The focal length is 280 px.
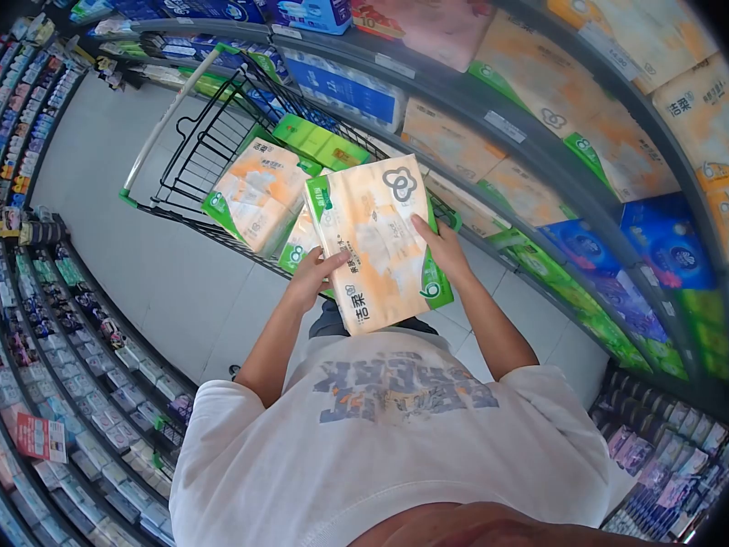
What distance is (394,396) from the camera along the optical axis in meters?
0.290

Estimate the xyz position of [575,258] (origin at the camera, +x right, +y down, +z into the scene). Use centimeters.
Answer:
(79.3, -5.9, 83.2)

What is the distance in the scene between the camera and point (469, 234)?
1.333m

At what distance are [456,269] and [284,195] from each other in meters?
0.454

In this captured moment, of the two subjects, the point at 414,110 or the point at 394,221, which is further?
the point at 414,110

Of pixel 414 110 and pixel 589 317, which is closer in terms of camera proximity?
pixel 414 110

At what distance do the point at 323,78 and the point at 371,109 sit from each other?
0.612 feet

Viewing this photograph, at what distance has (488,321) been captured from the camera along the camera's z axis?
0.417 metres

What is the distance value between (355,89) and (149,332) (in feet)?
6.368

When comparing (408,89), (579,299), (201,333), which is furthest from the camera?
(201,333)

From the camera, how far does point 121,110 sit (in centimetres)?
120.2

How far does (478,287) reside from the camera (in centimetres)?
42.6

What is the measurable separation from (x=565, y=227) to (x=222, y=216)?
1.040m

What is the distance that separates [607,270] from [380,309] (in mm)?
825

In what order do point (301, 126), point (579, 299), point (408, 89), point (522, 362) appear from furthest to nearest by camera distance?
point (579, 299)
point (301, 126)
point (408, 89)
point (522, 362)

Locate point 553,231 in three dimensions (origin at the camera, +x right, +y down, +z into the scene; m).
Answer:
(0.655, -0.146, 0.800)

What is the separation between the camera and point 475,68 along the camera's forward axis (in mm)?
481

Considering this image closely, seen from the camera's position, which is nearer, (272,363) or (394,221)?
(272,363)

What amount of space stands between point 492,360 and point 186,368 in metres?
1.877

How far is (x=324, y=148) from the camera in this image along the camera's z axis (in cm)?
72.3

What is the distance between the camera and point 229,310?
149.9 cm

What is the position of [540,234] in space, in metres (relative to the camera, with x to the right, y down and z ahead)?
(0.658, -0.145, 0.894)

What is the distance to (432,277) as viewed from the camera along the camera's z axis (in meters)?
0.480
